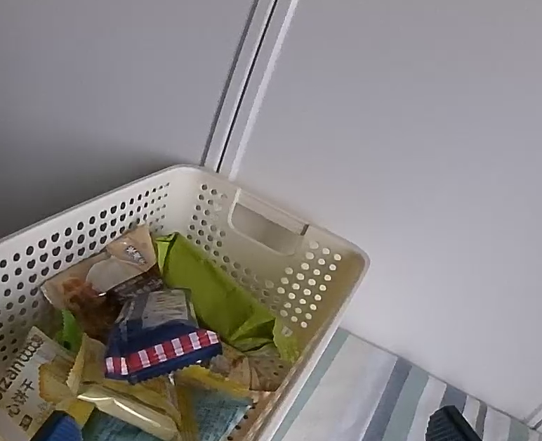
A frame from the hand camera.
Which object lies further away from the lens, the cream perforated basket located at (305,304) or the green pack located at (206,283)?
A) the green pack B) the cream perforated basket
B)
From where this photo was taken, how far away is the spot at pixel (308,435)?
A) 0.571 metres B) 0.312 metres
B)
If you measured from the camera, would the spot at pixel (460,351) or the spot at pixel (15,408) be closer?
A) the spot at pixel (15,408) B) the spot at pixel (460,351)
A)
